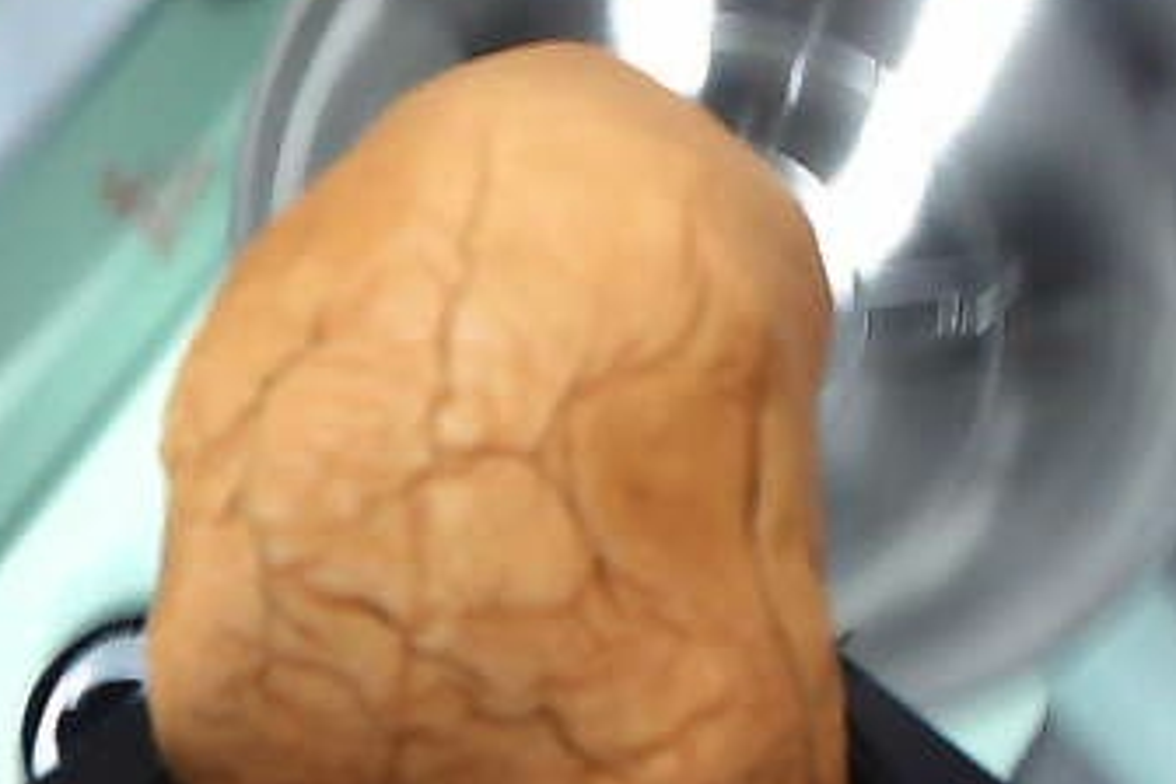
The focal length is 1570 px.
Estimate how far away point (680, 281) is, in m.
0.108
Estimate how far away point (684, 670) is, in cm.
9.8
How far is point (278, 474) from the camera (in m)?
0.100
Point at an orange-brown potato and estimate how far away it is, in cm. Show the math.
Position in the image: (498, 722)
Opposite edges: (153, 628), (824, 605)
Size in the image = sqrt((824 - 153)^2 + (628 - 605)^2) = 671 px
True size ≈ 4.5 cm
Depth = focal length * true size / size in the image = 1570 * 4.5 / 671 = 10.5 cm
